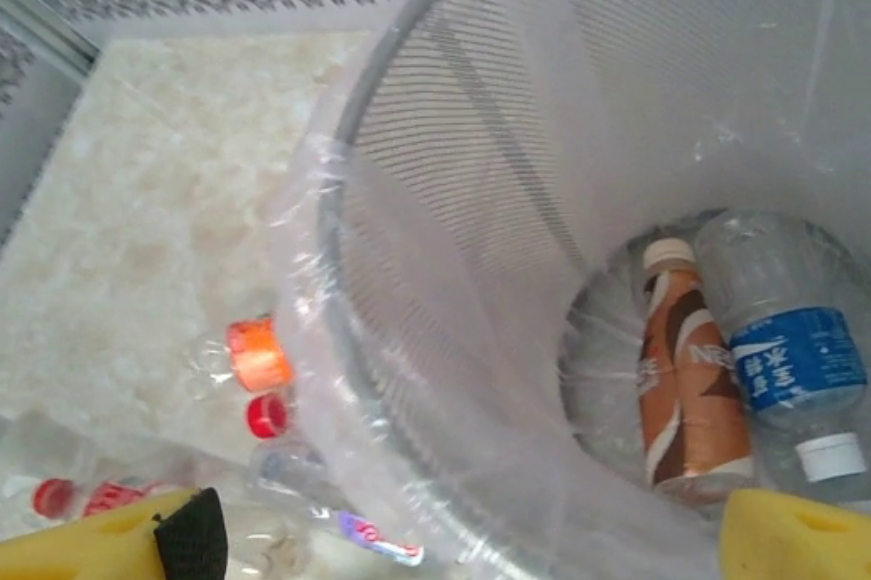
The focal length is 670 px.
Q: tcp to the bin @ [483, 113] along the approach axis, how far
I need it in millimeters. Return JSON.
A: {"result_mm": 228}
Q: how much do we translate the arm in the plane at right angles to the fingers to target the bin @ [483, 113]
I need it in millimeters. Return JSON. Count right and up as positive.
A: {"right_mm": 7, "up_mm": 7}
